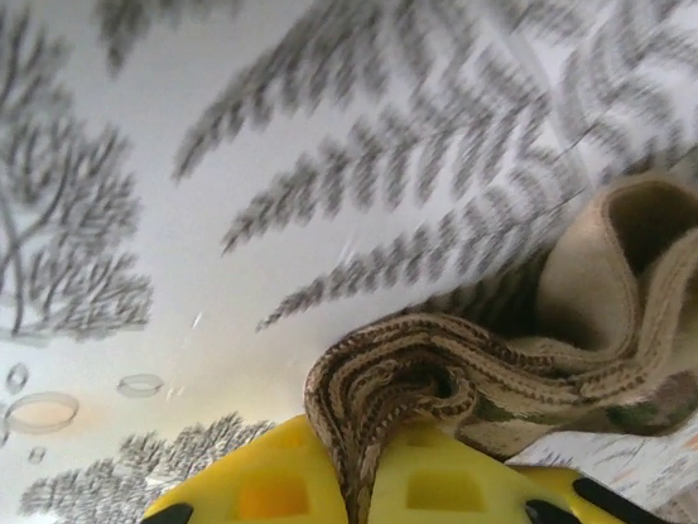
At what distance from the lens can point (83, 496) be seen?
9.2 cm

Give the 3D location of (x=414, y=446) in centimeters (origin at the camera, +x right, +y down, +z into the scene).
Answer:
(1.1, 3.0, 7.9)

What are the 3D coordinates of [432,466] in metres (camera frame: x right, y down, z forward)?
(0.012, 0.030, 0.072)

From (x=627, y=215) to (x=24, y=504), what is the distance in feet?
0.383

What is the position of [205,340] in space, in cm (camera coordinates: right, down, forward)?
(-2.2, 1.2, 7.4)

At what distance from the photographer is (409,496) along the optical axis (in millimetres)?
66

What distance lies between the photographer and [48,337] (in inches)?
2.46

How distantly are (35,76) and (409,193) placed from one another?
0.145 feet

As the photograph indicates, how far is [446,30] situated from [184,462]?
0.294 ft

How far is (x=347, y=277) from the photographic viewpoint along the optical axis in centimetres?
7.6

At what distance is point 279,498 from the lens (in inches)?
2.86

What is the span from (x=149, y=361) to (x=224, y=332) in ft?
0.038

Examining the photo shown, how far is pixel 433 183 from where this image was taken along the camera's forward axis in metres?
0.068

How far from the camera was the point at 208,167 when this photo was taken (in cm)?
5.4

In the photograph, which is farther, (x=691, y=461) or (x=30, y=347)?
(x=691, y=461)

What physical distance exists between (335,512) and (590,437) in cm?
18.4

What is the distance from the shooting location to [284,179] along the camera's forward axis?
0.059 metres

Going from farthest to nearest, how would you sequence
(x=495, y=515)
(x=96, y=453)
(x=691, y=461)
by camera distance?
(x=691, y=461), (x=96, y=453), (x=495, y=515)

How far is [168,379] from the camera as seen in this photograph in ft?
0.253

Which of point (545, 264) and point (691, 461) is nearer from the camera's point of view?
point (545, 264)

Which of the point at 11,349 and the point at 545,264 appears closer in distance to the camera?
the point at 11,349

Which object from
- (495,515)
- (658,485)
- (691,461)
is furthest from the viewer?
(658,485)
